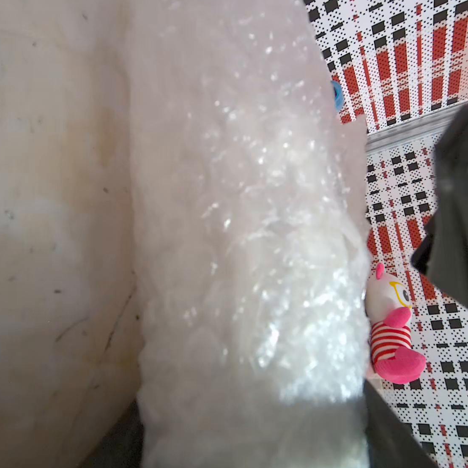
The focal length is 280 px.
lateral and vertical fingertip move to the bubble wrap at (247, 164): Left: 0cm; up: 7cm
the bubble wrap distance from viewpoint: 6cm
